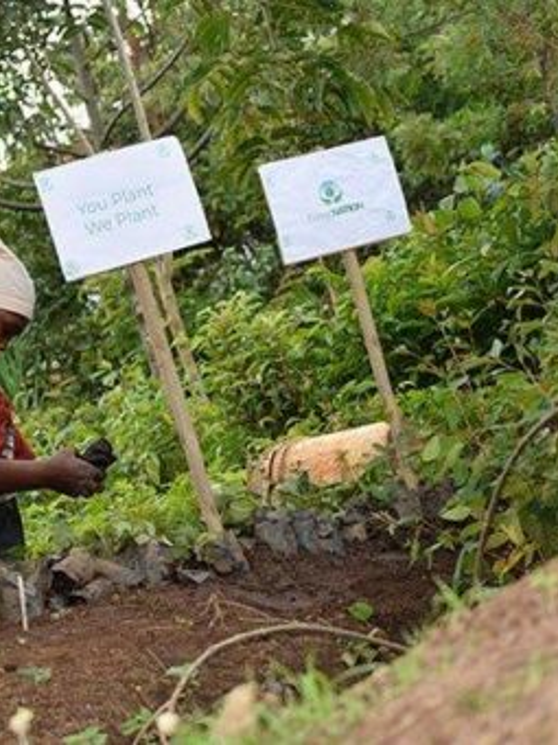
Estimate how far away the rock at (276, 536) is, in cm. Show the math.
Opposite edges: (279, 510), (279, 556)
Real span ≈ 10.9 cm
Apparent span = 556 - 510 = 46 px
Focal length ≈ 1870 px
Depth = focal length × real span / apparent span = 1870 × 10.9 / 46 = 443.1 cm
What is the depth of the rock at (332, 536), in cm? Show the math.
Opposite edges: (325, 513), (332, 554)
Real span ≈ 9.8 cm
Apparent span = √((332 - 325)² + (554 - 513)²) = 42 px
Depth = focal length × real span / apparent span = 1870 × 9.8 / 42 = 436.3 cm
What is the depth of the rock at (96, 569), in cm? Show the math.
Opposite edges: (59, 559), (133, 586)
Real span ≈ 17.8 cm
Apparent span = √((133 - 59)² + (586 - 559)²) = 79 px
Depth = focal length × real span / apparent span = 1870 × 17.8 / 79 = 421.3 cm
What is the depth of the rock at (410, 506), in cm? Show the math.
Opposite edges: (408, 488), (408, 521)
Real span ≈ 8.1 cm
Apparent span = 521 - 488 = 33 px
Depth = focal length × real span / apparent span = 1870 × 8.1 / 33 = 459.0 cm
